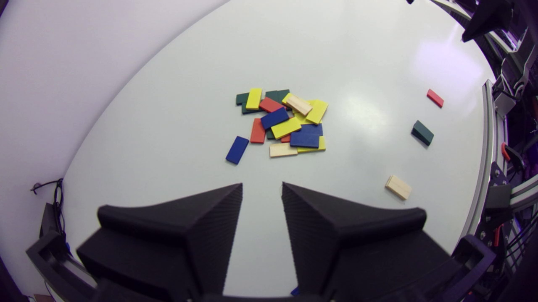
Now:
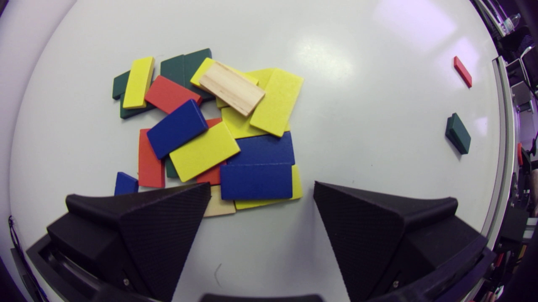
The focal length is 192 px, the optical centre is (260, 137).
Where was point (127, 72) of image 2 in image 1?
[247, 93]
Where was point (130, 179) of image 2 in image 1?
[244, 139]
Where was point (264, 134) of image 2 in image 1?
[312, 123]
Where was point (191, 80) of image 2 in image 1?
[282, 101]
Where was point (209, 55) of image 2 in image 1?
[289, 92]
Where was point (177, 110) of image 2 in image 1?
[275, 111]
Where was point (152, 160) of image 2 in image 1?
[260, 130]
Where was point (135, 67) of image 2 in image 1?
[252, 92]
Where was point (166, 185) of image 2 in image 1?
[264, 141]
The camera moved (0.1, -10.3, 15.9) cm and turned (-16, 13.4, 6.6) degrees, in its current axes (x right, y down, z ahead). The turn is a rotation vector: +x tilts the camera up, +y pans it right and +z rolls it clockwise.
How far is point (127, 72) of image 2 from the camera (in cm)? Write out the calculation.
In image 1: (247, 93)
Lens distortion: too large to triangulate
Depth by eye ≈ 12.9 cm
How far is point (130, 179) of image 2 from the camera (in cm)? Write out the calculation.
In image 1: (244, 139)
Lens distortion: too large to triangulate
Depth by eye ≈ 11.7 cm
